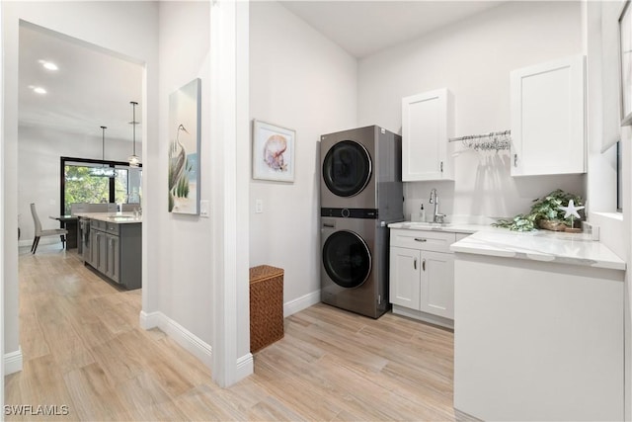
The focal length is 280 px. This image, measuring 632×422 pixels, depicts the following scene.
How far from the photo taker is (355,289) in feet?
9.11

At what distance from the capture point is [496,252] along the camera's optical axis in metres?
1.29

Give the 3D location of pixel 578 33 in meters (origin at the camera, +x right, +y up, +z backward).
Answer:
(2.17, 1.47, -2.33)

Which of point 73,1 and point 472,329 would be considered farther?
point 73,1

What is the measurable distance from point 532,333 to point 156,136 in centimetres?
291

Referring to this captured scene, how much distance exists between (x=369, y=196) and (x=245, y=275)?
1.40 metres

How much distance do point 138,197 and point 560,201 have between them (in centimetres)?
996

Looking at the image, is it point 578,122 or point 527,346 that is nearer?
point 527,346

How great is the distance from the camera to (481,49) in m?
2.77

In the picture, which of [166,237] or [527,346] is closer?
[527,346]

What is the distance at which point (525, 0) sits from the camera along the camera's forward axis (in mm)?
2527

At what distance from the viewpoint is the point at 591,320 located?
43.7 inches

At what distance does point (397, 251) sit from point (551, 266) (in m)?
1.54

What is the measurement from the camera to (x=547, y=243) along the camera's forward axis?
1.47m

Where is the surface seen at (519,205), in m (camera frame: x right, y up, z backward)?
(1.86, 0.05, -2.57)

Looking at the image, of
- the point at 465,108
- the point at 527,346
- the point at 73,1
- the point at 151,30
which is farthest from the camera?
the point at 465,108

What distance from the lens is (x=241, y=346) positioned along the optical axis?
178 cm

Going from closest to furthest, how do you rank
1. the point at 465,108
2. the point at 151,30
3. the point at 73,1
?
the point at 73,1 < the point at 151,30 < the point at 465,108

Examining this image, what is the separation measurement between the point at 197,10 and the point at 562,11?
2985 millimetres

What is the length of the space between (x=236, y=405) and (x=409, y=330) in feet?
5.05

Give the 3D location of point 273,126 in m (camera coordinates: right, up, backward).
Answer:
(-0.39, 0.78, -2.57)

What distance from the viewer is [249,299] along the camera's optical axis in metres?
1.95

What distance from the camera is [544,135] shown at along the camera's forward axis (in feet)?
7.13
